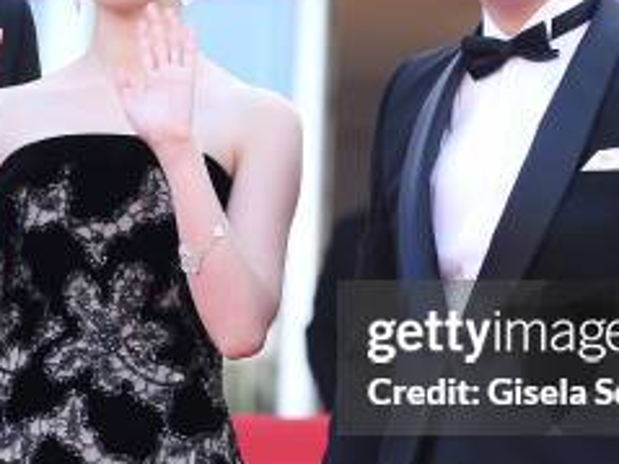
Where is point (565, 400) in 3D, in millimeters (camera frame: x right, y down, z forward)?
(272, 179, 4585)

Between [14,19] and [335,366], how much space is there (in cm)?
79

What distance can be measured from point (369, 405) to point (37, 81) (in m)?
0.72

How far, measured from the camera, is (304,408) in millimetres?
15543

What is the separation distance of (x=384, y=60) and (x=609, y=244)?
37.0 feet

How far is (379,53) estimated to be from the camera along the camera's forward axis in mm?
15787

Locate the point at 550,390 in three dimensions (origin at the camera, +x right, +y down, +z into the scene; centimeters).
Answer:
(26, 17, 460)

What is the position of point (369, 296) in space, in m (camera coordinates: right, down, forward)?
(0.07, 0.07, 4.83)

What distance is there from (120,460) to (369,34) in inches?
432

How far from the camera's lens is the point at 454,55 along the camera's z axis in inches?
193

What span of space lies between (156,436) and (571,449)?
22.4 inches

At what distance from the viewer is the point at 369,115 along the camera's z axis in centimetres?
1585

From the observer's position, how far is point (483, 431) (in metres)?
4.56

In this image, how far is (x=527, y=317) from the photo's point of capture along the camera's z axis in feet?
15.0

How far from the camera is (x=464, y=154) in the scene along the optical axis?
4705mm

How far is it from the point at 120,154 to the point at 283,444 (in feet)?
15.9

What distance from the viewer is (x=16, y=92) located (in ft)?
16.9

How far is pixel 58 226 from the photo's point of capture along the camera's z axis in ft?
16.3
